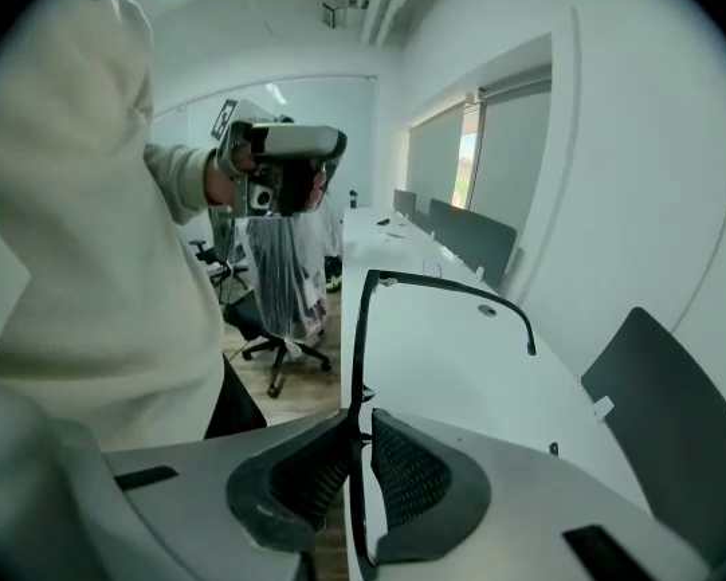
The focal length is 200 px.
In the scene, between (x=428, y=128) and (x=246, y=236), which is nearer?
(x=246, y=236)

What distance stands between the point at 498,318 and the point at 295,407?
1.100 metres

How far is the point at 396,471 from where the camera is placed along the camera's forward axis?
2.77 inches

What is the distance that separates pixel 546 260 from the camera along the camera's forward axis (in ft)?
1.796

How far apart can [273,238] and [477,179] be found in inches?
49.56

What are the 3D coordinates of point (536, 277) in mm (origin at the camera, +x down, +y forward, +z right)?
(-60, 592, 614)

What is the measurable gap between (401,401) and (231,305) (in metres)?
0.835

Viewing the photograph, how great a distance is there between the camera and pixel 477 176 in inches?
44.36

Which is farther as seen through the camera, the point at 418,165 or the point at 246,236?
the point at 418,165

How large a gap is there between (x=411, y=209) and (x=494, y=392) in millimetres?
1657

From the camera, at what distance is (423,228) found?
4.964 feet

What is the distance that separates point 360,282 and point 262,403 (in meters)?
0.953

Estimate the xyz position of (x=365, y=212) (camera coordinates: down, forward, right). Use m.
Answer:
(-0.815, 2.061, 0.028)

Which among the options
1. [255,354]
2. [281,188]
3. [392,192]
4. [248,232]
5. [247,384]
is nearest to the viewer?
[281,188]

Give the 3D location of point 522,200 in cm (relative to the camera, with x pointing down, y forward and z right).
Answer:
(-45.3, 80.1, 77.0)

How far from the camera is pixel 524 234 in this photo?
61.9 cm

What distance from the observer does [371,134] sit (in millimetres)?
2082

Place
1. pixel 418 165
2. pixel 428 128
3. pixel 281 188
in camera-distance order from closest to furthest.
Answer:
pixel 281 188
pixel 428 128
pixel 418 165

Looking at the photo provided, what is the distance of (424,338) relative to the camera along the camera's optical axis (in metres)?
0.504

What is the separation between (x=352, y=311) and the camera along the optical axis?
59.8 centimetres

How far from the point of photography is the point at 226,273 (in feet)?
6.788

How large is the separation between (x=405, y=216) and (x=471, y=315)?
1477mm

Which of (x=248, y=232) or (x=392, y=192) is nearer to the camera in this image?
(x=248, y=232)
